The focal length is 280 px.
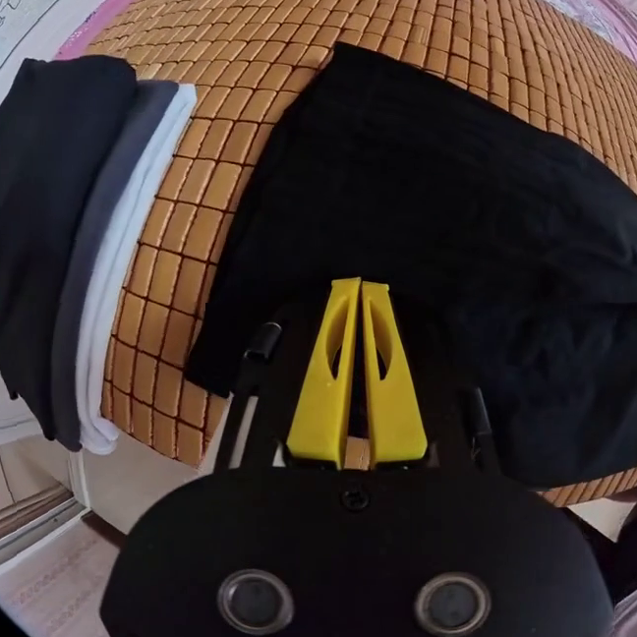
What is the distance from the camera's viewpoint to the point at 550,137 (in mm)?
185

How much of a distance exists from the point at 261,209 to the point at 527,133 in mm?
278

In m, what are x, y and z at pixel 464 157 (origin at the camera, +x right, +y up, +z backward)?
(0.124, 0.139, -0.191)

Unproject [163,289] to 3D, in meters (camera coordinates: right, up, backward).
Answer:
(-0.130, 0.021, -0.215)

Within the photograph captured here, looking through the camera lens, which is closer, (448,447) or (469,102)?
(448,447)

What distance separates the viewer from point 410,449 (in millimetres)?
63

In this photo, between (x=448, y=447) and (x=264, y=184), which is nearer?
(x=448, y=447)

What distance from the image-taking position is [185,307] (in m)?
0.21

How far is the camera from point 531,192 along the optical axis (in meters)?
0.18

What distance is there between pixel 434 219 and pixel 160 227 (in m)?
0.23

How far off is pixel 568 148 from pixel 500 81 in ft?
0.37

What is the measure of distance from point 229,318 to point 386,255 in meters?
0.13

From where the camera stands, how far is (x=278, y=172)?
207 millimetres

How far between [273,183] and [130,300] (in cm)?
16.1

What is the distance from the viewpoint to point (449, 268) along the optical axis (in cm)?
19.3

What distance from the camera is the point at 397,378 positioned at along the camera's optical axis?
0.08 metres

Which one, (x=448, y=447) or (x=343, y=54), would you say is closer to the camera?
(x=448, y=447)

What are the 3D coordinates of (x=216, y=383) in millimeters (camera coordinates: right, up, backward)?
(-79, -51, -207)

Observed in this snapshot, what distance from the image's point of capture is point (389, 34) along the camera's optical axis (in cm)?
20.3

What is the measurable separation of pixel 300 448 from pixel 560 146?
35.4 centimetres

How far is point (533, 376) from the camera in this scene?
0.599 ft
